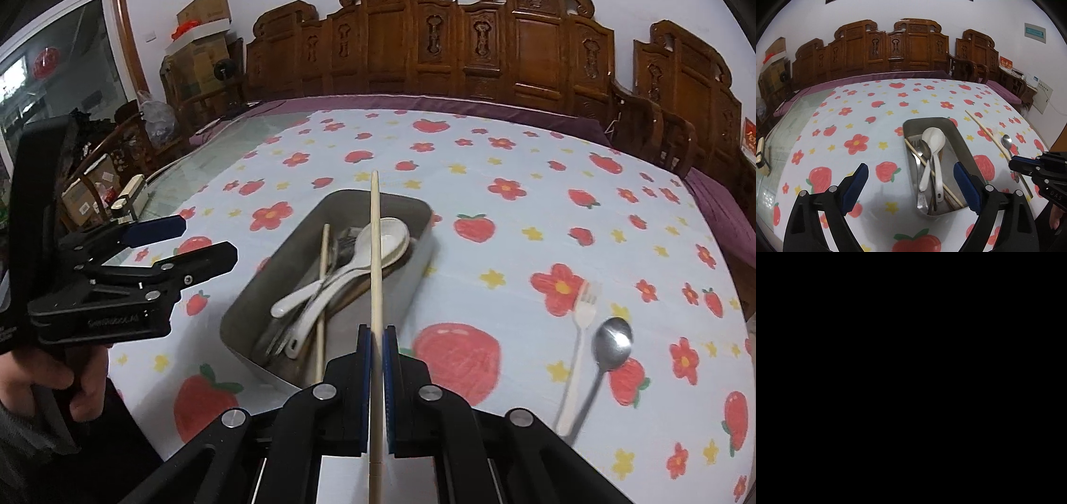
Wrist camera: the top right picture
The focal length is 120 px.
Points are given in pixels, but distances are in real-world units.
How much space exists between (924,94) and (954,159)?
1.061 ft

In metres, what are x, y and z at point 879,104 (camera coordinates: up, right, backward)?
(0.106, -0.121, -0.430)

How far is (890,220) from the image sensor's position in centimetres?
16.2

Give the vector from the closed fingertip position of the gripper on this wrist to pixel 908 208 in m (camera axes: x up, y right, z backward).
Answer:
(-0.102, -0.004, -0.050)

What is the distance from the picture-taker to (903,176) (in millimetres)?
228

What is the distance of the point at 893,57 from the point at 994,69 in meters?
1.347

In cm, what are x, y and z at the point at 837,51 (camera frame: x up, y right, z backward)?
(92.1, -84.2, -93.2)

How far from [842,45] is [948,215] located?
1594 millimetres

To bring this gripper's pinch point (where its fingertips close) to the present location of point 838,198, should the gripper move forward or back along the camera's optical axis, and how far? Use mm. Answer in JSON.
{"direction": "back", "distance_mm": 69}

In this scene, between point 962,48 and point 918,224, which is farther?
point 962,48

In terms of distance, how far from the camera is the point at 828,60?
3.162 ft

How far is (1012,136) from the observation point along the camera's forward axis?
0.319m

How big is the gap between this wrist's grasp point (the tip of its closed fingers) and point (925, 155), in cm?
12.2

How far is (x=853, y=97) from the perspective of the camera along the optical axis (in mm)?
472

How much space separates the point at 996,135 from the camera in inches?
12.71

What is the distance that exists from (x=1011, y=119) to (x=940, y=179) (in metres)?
0.478

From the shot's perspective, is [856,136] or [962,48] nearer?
[856,136]

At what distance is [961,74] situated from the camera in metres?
0.905

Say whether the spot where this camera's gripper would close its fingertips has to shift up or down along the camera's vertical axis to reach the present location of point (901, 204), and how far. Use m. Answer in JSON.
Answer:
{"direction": "down", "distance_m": 0.096}

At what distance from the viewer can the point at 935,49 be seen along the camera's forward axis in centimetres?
107.6

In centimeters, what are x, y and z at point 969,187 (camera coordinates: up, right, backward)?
(-4.4, 4.5, -7.9)

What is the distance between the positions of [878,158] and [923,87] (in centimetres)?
42.6

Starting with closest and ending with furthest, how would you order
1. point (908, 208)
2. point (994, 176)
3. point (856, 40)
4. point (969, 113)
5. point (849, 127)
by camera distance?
point (908, 208) < point (994, 176) < point (849, 127) < point (969, 113) < point (856, 40)

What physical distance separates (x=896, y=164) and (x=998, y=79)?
5.772ft

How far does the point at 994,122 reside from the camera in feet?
1.228

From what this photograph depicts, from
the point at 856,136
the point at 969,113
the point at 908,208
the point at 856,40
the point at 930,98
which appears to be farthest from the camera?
the point at 856,40

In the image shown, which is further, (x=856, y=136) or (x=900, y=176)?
(x=856, y=136)
